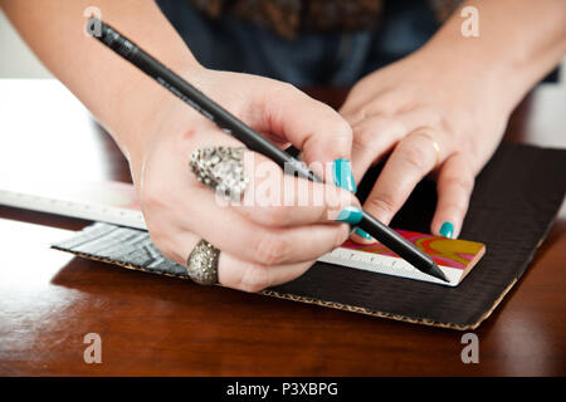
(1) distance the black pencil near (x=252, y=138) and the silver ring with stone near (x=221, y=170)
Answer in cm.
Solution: Roughly 2.3 cm
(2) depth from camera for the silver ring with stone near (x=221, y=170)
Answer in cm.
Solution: Roughly 34.3 cm
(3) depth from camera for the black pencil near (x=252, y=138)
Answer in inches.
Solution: Roughly 14.1 in
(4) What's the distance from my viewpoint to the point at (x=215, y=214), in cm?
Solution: Roughly 35.5 cm
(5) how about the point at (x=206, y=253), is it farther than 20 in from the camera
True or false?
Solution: False
